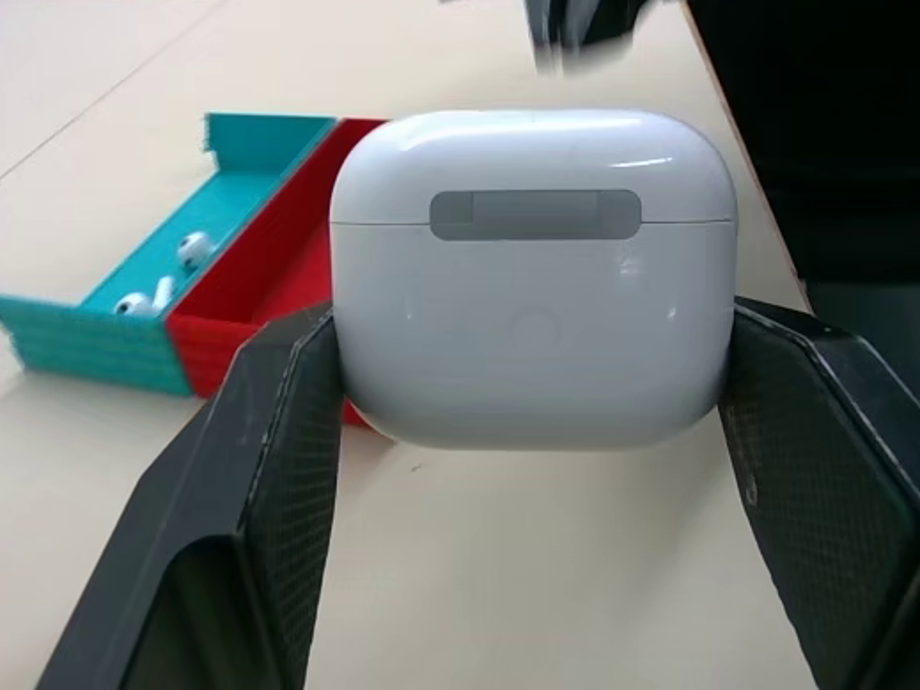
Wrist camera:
Input: I'm curious how wide the case is. Tell me briefly.
Output: From the image, the width of the case is estimated at 0.051 meters.
